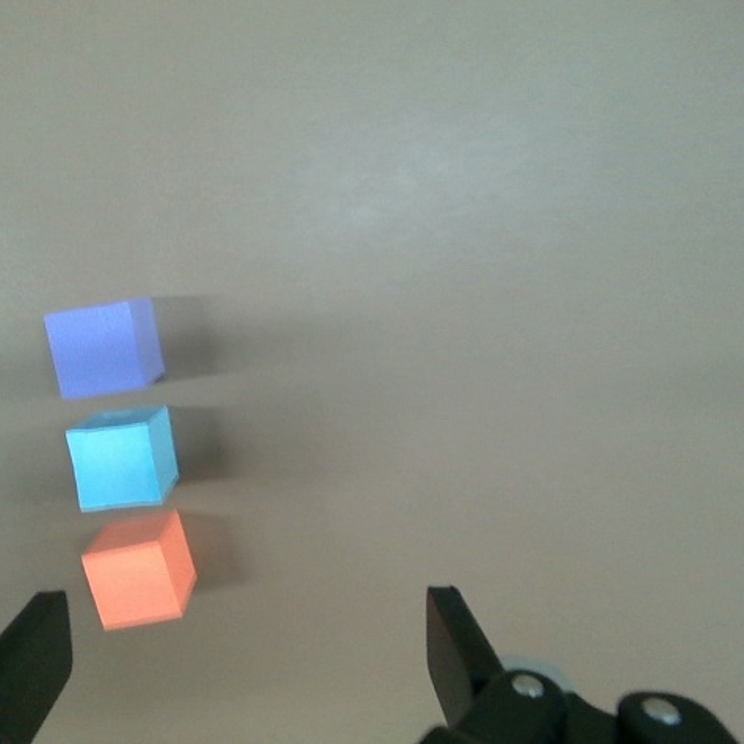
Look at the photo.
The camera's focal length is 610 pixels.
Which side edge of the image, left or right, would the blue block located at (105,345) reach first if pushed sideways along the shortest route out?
Left.

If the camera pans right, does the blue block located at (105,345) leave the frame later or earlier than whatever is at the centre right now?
Earlier.

